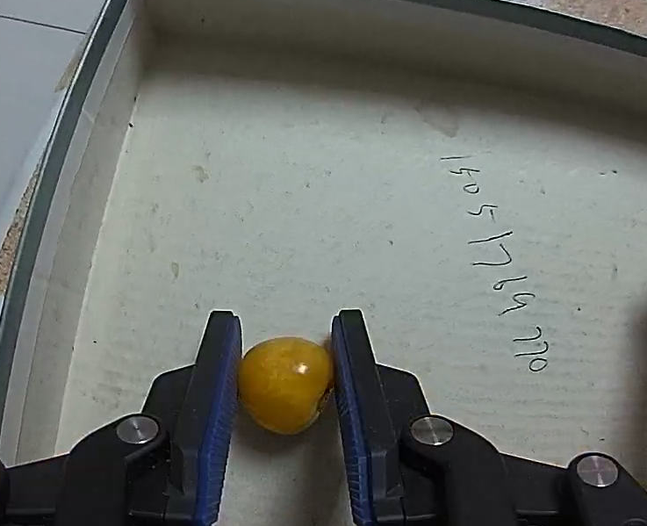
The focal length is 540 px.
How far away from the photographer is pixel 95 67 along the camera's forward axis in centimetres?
11.6

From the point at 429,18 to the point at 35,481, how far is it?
137 millimetres

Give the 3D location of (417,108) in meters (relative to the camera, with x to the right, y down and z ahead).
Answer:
(0.027, -0.043, 0.148)

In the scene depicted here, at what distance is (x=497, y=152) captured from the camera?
0.481 ft

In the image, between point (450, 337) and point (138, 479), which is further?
point (450, 337)

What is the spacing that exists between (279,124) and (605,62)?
3.84 inches

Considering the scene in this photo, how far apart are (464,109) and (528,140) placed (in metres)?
0.021

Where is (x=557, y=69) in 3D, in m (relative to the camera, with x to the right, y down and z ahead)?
(0.070, -0.054, 0.142)

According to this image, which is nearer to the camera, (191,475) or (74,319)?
(191,475)

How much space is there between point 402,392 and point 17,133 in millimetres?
866

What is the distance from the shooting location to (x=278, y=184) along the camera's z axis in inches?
5.60

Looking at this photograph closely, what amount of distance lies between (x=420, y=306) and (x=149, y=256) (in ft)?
0.234

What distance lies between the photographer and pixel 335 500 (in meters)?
0.126

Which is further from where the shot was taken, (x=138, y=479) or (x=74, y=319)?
(x=74, y=319)

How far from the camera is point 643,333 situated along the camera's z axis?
0.139m

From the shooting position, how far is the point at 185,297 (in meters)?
0.135

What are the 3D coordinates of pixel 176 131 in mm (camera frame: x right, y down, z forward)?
(-41, -36, 144)

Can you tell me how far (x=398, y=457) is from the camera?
0.081 m

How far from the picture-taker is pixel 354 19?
0.443 feet

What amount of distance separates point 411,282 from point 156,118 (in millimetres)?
84

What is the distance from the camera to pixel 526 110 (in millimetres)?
150
